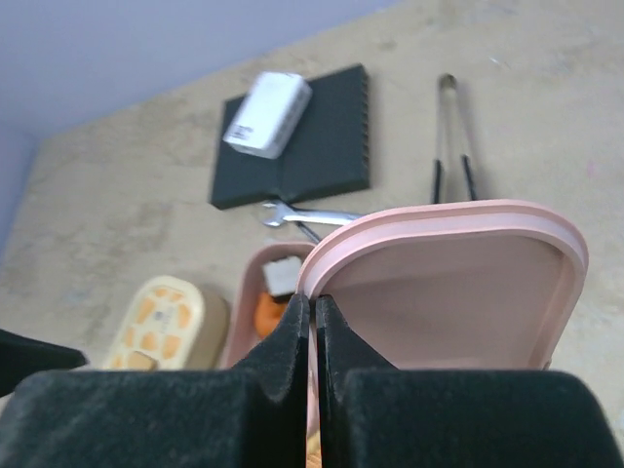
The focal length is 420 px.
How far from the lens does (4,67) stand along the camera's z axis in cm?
68.5

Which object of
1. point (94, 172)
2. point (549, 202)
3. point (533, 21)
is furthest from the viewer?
point (94, 172)

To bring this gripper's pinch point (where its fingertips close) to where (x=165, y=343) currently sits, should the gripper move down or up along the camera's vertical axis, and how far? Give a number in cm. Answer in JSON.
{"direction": "down", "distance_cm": 8.3}

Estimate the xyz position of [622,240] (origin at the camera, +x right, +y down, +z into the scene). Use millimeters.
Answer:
(246, 5, 328)

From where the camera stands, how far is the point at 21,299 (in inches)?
26.08

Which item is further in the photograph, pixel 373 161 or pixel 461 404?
pixel 373 161

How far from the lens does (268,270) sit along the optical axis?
42.2 centimetres

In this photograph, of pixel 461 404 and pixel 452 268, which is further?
pixel 452 268

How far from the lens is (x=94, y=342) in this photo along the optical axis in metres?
0.552

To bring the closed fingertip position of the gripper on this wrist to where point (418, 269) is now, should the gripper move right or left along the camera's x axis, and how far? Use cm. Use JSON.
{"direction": "right", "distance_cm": 3.7}

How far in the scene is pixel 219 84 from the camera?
0.646 metres

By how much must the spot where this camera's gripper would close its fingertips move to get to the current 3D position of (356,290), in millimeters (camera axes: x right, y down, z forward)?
(15, -8, 3)

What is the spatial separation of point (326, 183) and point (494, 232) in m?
0.322

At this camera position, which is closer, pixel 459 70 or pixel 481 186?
pixel 481 186

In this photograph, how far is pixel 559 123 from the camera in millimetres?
387

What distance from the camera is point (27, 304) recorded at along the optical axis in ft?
2.135

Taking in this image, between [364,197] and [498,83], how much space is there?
0.590 feet

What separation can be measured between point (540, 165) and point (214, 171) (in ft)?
1.201

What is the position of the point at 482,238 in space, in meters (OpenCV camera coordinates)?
(0.056, 0.001, 0.139)

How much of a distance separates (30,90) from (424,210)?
82.0 centimetres

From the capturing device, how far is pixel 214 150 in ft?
1.936

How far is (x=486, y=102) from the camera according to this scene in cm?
42.9

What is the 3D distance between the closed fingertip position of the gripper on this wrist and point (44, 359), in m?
0.244

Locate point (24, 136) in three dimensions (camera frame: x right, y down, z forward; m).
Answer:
(-0.559, -0.191, 0.828)

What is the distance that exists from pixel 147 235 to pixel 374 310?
497 mm

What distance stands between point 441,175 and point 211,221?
0.288m

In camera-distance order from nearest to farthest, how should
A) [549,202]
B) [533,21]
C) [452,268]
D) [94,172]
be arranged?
1. [452,268]
2. [549,202]
3. [533,21]
4. [94,172]
